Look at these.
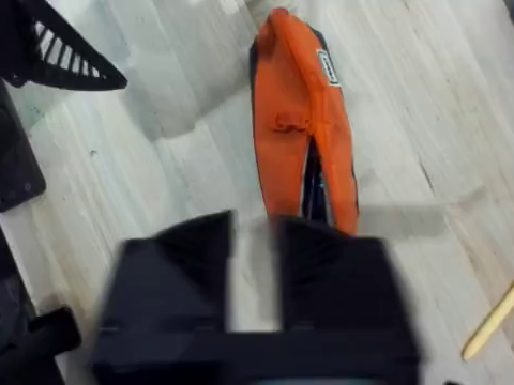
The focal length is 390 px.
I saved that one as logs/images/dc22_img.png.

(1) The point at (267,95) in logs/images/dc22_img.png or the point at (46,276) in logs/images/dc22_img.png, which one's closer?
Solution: The point at (267,95) in logs/images/dc22_img.png
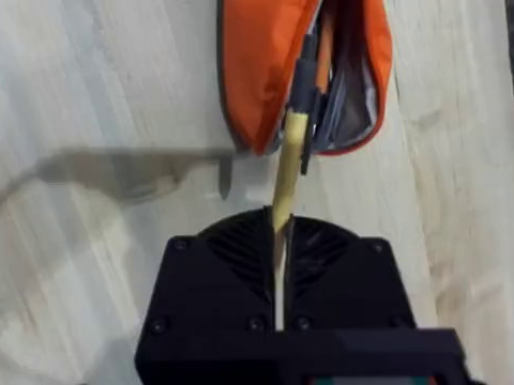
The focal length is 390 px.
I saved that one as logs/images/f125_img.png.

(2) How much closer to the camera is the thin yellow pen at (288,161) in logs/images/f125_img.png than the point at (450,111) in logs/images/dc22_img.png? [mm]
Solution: 217 millimetres
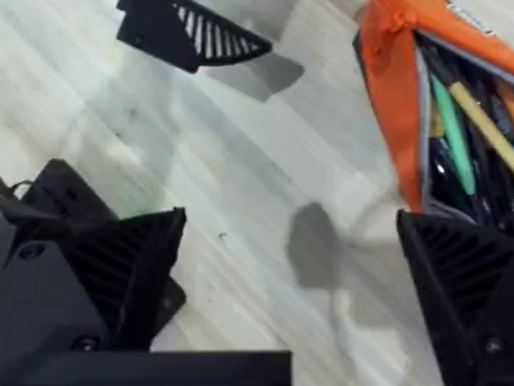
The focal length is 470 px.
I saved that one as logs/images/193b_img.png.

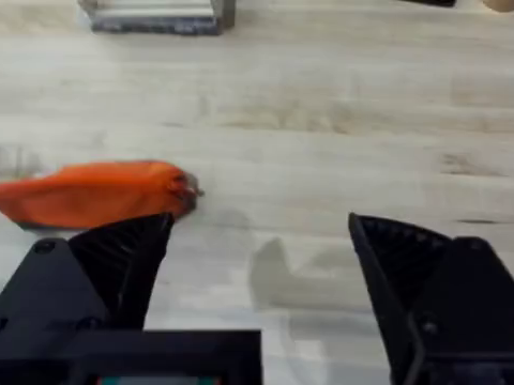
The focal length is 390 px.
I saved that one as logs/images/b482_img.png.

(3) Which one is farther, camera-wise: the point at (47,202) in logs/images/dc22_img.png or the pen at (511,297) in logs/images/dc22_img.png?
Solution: The point at (47,202) in logs/images/dc22_img.png
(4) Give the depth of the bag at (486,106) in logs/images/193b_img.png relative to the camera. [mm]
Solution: 324 millimetres
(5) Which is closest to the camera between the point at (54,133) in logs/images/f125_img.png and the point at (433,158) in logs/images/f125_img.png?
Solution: The point at (54,133) in logs/images/f125_img.png
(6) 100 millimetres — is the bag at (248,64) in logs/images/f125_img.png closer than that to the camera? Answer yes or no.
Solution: No
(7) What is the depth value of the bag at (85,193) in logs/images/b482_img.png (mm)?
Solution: 457 millimetres
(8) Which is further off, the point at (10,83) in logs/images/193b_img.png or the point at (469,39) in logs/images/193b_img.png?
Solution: The point at (10,83) in logs/images/193b_img.png
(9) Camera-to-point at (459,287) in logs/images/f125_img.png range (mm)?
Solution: 405 millimetres
